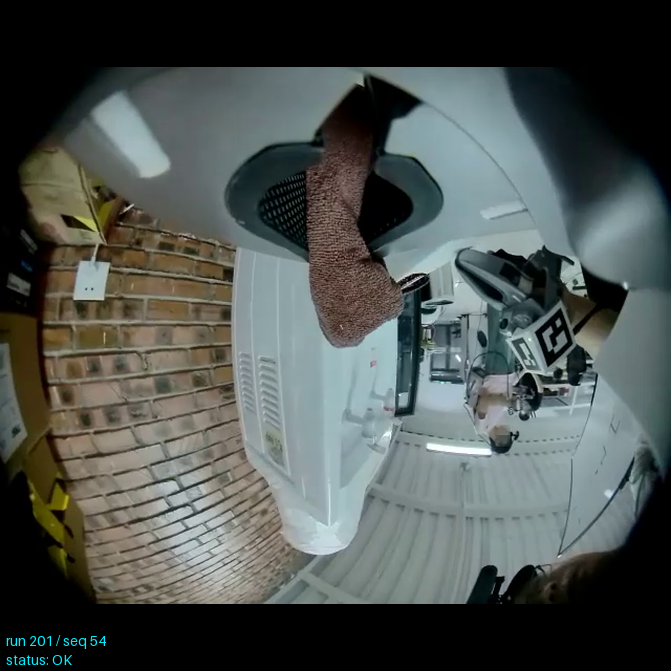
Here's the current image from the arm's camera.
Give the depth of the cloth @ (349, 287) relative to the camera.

8.5 centimetres

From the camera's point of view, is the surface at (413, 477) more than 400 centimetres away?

No

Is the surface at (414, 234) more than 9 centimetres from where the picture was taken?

No

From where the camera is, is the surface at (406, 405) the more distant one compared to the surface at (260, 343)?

Yes

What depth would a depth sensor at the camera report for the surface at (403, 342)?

92.9 centimetres

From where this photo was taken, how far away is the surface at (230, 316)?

43.2 centimetres

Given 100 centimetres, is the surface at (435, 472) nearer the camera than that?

No

